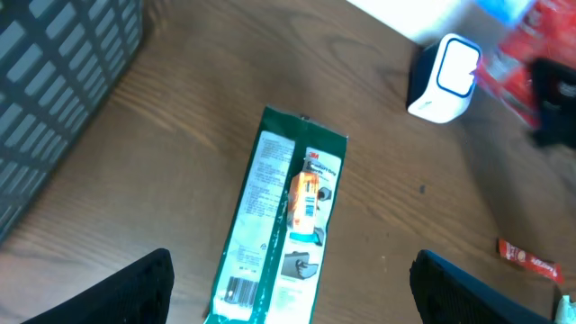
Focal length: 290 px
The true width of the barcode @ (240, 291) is 0.035 meters.
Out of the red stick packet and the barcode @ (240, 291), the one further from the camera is the red stick packet.
